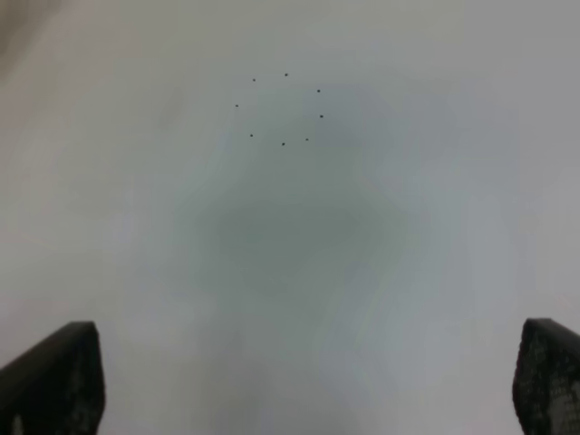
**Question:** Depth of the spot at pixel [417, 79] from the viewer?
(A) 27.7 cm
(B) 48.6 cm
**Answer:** B

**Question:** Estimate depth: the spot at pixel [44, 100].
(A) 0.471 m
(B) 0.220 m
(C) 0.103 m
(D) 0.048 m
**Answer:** A

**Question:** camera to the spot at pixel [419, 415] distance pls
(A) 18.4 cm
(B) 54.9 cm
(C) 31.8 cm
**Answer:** C

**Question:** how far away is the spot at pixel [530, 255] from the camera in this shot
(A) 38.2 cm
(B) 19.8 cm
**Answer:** A

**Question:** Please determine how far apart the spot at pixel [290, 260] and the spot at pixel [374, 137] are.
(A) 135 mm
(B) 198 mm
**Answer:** A

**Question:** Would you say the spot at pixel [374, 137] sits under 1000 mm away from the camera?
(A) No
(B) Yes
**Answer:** B

